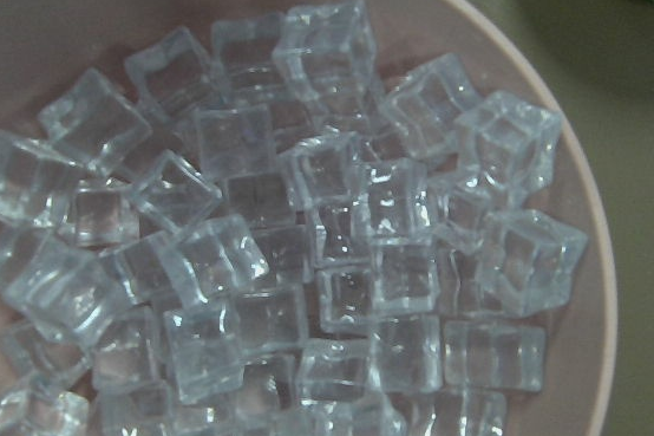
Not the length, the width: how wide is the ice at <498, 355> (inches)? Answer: Approximately 0.9in.
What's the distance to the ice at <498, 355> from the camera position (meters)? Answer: Approximately 0.180m.
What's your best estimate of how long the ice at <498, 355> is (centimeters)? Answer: Approximately 3.1cm.
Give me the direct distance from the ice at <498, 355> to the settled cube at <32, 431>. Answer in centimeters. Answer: Approximately 15.0cm.
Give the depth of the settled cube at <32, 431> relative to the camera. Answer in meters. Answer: Approximately 0.169m.
